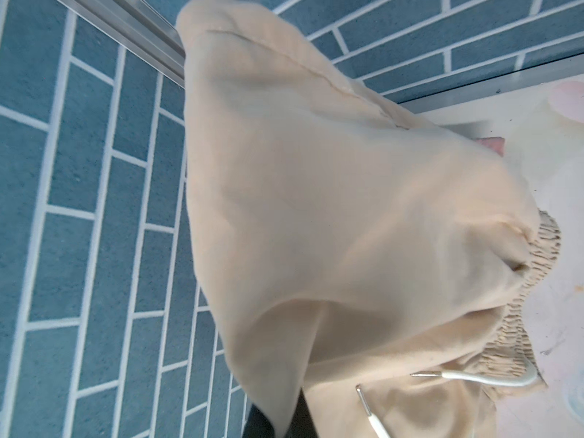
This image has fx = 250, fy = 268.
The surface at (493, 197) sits 6.9 inches from the camera.
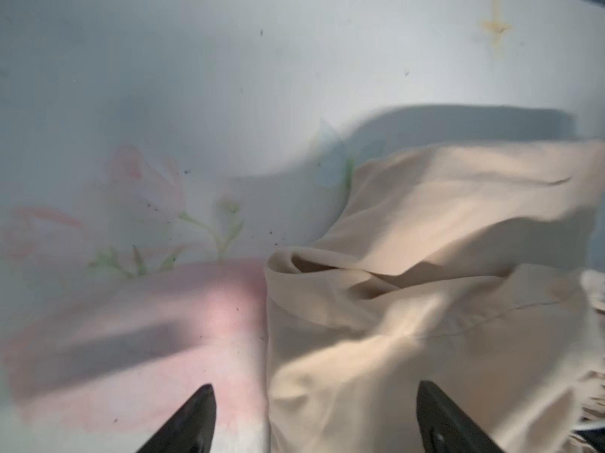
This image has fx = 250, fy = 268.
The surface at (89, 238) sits 4.0 inches from the camera.
